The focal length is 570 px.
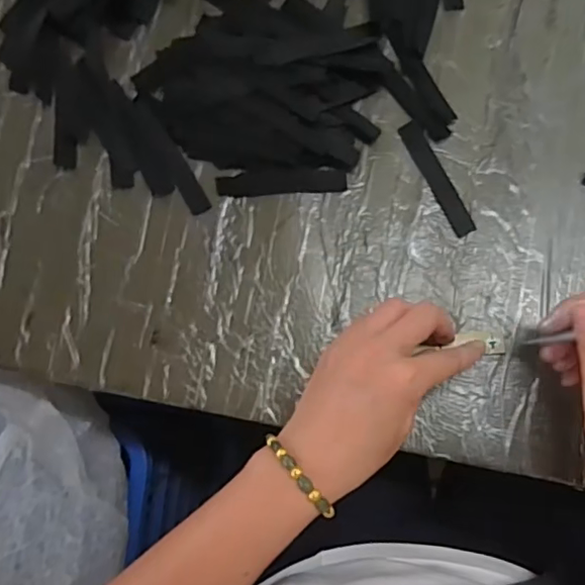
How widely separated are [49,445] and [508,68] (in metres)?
0.447

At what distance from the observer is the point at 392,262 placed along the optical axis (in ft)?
1.294

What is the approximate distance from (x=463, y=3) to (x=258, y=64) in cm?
16.2

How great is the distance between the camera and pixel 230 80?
40.7 centimetres

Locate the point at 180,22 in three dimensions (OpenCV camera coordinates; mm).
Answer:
(-84, -205, 449)

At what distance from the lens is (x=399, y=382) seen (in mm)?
312

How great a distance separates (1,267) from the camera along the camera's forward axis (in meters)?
0.421

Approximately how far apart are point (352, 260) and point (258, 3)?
0.205m

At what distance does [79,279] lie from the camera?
414mm

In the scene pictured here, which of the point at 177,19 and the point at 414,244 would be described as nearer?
the point at 414,244

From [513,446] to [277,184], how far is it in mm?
241

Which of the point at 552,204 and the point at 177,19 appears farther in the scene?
the point at 177,19

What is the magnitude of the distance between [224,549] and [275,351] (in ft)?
0.423

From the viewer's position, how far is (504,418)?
363 millimetres

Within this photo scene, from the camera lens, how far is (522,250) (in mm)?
385

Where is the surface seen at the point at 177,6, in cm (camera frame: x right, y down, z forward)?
(-8.6, -21.6, 44.6)

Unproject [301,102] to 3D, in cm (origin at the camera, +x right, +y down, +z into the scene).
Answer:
(0.8, -13.4, 40.7)

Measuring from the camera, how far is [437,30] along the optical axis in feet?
1.385

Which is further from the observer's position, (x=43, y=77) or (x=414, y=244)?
(x=43, y=77)

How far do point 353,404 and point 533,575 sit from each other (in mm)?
186

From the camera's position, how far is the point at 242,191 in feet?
1.358
